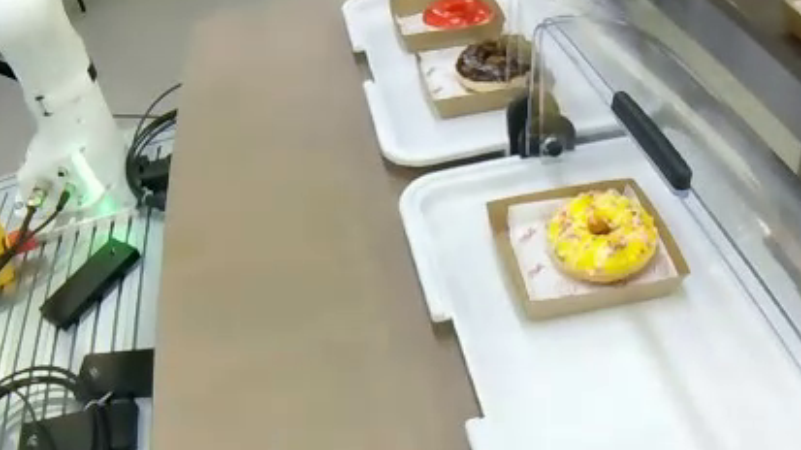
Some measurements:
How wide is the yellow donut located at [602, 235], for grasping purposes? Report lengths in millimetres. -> Approximately 92 millimetres.
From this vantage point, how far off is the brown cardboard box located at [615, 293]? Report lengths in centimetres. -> Approximately 55.7 centimetres.
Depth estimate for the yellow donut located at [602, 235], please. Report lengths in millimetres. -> Approximately 577 millimetres.
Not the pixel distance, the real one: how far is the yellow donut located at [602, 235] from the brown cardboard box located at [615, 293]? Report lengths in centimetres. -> Approximately 5.3 centimetres.
